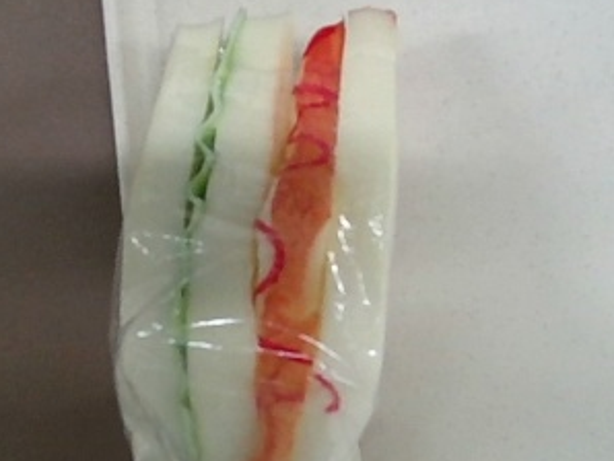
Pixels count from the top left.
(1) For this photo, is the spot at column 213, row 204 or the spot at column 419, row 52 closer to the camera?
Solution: The spot at column 213, row 204 is nearer.
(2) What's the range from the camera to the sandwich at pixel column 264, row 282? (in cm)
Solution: Around 13.0 cm.
